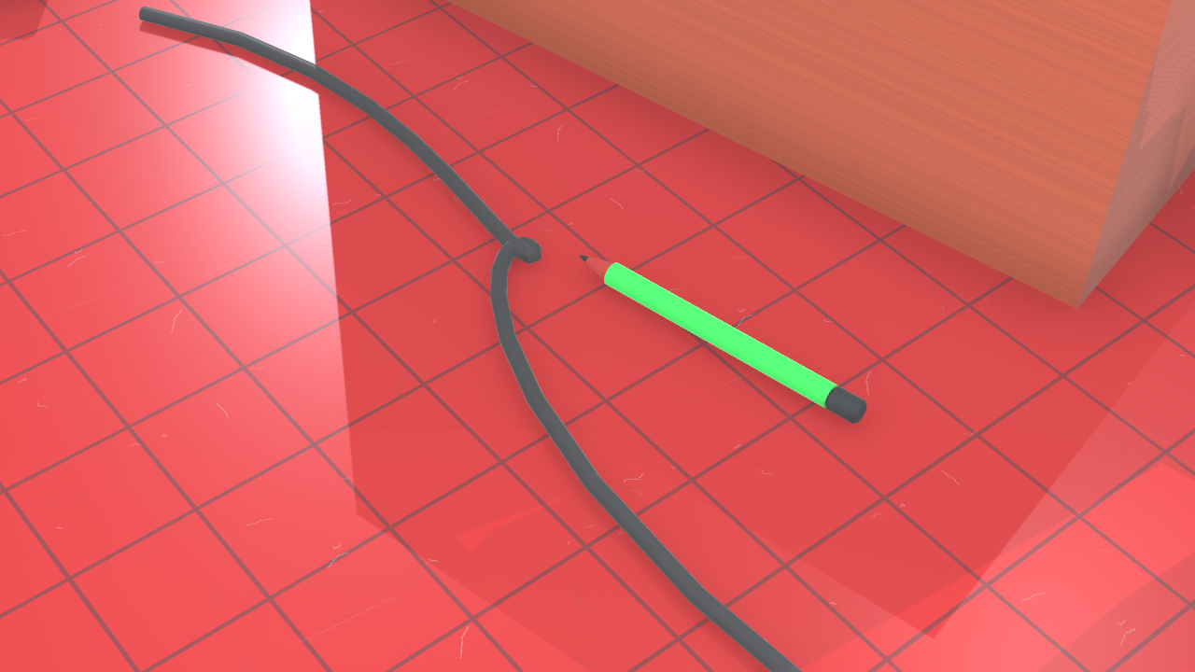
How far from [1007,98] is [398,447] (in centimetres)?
24.6

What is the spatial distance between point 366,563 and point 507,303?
12.2 cm

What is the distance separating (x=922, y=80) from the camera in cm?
63.5

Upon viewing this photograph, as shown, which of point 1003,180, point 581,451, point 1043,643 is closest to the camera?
point 1043,643

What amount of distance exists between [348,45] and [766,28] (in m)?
0.19

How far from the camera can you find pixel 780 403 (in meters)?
0.61

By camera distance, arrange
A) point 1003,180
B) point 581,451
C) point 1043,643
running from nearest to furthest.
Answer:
point 1043,643 < point 581,451 < point 1003,180

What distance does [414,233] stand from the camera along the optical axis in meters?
0.67

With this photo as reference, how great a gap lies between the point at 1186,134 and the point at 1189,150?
22 millimetres

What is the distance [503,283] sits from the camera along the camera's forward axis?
2.115ft

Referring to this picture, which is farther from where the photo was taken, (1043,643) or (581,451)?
(581,451)

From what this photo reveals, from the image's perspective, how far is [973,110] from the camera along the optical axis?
24.72 inches

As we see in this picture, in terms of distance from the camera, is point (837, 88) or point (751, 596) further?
point (837, 88)

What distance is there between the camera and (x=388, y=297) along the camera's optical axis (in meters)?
0.65

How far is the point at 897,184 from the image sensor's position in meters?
0.67

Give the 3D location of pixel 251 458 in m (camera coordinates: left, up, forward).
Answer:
(0.117, -0.041, 0.590)

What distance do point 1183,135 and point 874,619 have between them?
24.0cm

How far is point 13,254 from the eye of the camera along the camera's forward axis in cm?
65.8

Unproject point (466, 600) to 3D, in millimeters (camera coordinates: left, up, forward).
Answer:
(41, -84, 552)

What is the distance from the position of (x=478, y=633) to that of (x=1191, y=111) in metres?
0.33

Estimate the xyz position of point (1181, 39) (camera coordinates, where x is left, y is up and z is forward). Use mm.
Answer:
(-196, 100, 587)

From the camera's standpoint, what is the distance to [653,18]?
2.309ft

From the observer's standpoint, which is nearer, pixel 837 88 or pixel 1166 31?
pixel 1166 31
